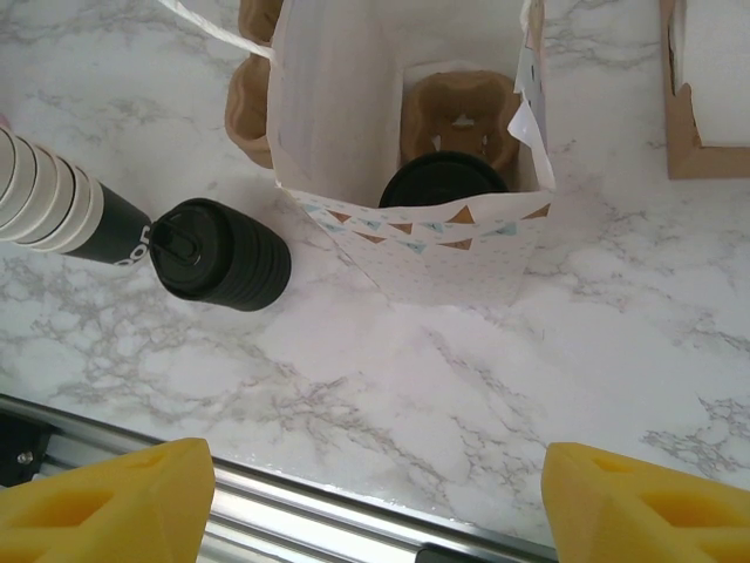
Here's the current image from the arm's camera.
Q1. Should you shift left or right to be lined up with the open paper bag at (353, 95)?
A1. left

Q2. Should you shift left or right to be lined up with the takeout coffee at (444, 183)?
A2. right

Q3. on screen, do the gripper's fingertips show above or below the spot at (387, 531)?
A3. above

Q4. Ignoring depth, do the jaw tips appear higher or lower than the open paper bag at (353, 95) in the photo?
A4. lower

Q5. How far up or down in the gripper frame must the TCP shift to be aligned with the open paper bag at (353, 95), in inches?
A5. up: 2.3 inches

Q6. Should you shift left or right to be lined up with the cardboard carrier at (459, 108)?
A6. right

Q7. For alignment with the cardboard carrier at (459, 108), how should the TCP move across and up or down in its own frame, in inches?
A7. right: 3.1 inches, up: 1.6 inches

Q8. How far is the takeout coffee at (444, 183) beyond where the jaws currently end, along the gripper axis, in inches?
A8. 8.8 inches

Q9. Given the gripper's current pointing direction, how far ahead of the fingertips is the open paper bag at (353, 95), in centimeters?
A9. 27.0 centimeters

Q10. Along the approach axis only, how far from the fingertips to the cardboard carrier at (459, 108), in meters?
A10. 0.413 meters

